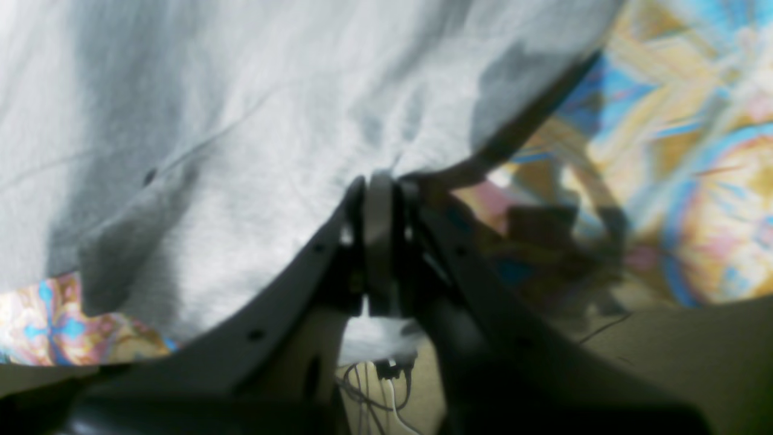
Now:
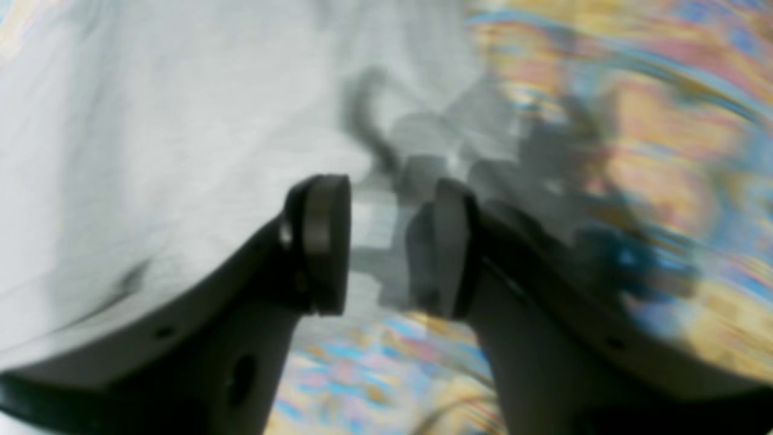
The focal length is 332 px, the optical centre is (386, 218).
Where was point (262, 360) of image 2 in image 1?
on the gripper
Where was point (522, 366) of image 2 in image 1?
on the gripper
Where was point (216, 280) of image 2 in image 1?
on the gripper
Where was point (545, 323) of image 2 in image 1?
on the gripper
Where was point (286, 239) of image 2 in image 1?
on the gripper
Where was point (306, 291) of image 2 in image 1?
on the gripper
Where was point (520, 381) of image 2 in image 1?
on the gripper
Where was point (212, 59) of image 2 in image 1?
out of view
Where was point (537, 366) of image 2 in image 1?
on the gripper
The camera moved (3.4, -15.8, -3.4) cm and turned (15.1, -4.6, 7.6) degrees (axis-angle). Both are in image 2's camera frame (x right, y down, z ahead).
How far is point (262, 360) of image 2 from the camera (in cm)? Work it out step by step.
Match in image 1: it moves with the camera, so can't triangulate
Estimated depth ≈ 7.7 cm
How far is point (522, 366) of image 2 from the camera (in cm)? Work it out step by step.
Match in image 1: it moves with the camera, so can't triangulate
Estimated depth ≈ 7.2 cm
